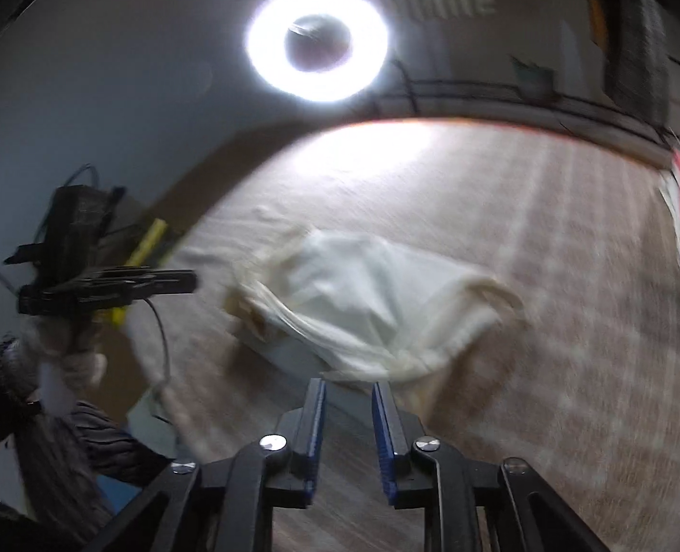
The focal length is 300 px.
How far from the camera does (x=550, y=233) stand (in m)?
0.230

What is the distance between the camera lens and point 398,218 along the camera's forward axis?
318 mm

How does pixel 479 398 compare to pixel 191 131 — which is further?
pixel 191 131

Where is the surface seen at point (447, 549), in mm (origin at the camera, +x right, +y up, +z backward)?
(22, -54, -37)

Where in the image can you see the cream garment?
[370, 302]

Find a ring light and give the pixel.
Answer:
(318, 43)

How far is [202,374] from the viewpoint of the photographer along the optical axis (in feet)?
0.900

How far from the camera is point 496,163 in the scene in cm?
33.3

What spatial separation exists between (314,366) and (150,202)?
2.691 meters

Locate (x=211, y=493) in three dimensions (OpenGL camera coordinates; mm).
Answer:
(-36, -58, -58)

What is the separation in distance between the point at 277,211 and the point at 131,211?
2.440 metres

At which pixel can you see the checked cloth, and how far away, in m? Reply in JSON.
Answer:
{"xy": [556, 274], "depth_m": 0.200}

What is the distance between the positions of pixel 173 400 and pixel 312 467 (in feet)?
0.905

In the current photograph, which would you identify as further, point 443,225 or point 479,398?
point 443,225

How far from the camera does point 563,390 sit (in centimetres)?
14.2

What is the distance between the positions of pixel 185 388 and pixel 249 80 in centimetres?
289.4

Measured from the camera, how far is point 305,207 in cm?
41.9

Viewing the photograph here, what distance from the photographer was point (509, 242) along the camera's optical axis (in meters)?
0.242

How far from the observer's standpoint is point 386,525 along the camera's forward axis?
12.6cm

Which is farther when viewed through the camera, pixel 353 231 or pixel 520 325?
pixel 353 231
